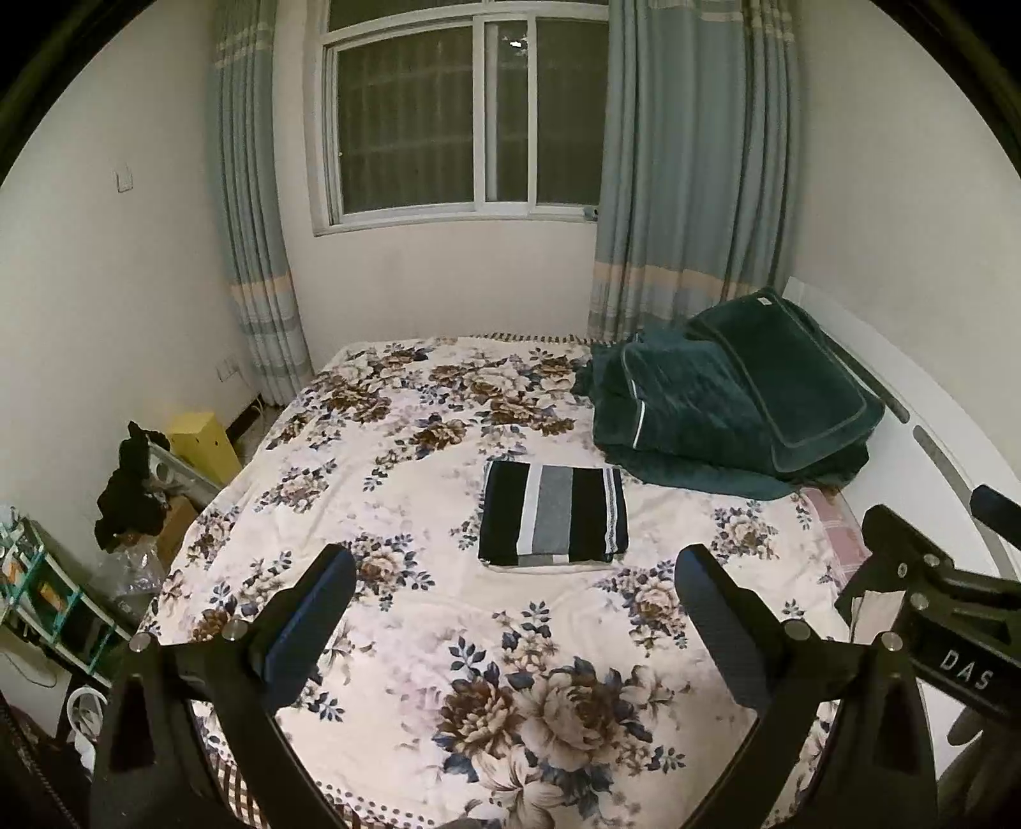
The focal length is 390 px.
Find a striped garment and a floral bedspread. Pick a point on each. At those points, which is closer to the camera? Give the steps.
Striped garment: pixel (540, 513), depth ≈ 69.7 cm
Floral bedspread: pixel (536, 697), depth ≈ 48.8 cm
Comparison: 48.8 < 69.7
Answer: floral bedspread
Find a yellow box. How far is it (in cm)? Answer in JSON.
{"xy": [196, 435], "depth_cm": 115.1}
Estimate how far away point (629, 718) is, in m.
0.452
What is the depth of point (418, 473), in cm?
88.2
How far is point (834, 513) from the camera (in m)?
0.759
